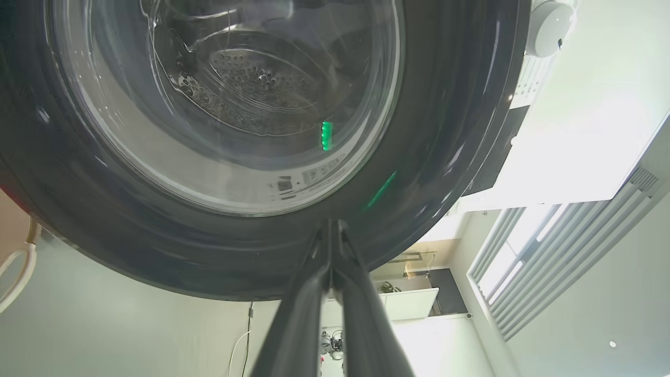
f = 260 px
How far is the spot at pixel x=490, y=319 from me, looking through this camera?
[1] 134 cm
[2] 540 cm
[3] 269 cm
3
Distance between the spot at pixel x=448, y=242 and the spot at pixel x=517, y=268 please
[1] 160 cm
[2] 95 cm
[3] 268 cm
2
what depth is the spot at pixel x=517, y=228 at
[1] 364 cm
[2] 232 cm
2
